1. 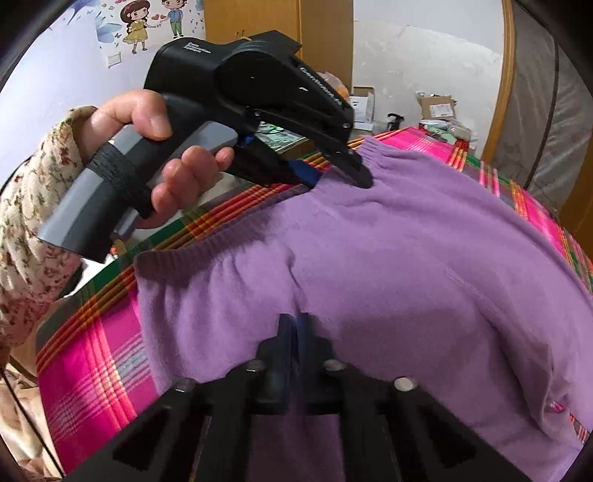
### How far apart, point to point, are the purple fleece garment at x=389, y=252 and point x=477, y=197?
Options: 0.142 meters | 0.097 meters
0.142 meters

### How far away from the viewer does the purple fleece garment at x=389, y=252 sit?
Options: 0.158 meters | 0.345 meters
0.158 meters

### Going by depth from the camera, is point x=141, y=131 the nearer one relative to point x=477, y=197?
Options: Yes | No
Yes

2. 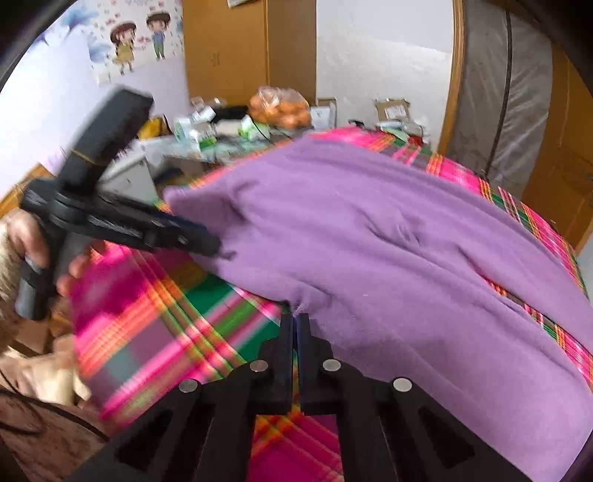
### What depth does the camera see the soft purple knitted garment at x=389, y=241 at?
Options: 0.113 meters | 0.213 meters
0.213 meters

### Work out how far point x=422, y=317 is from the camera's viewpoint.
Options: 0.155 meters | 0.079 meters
0.155 meters

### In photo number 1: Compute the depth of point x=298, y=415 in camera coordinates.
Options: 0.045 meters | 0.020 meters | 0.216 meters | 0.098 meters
0.098 meters

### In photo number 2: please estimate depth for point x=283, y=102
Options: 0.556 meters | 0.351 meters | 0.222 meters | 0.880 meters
0.880 meters

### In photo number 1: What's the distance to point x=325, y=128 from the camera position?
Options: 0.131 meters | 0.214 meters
0.131 meters

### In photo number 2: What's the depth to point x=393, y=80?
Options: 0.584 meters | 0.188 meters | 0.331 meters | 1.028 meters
1.028 meters

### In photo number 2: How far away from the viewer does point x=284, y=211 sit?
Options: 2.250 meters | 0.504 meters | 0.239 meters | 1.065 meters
0.239 meters

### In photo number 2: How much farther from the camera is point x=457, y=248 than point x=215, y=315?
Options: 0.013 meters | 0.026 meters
0.026 meters

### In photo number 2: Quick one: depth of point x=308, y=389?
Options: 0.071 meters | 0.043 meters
0.071 meters

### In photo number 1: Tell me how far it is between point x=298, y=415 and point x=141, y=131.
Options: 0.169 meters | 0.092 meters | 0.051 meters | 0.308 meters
0.169 meters

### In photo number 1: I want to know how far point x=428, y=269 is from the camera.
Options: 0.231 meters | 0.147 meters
0.147 meters

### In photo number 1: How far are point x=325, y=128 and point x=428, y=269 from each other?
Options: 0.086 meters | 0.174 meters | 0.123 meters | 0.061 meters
0.123 meters

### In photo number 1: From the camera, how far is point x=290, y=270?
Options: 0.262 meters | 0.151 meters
0.151 meters

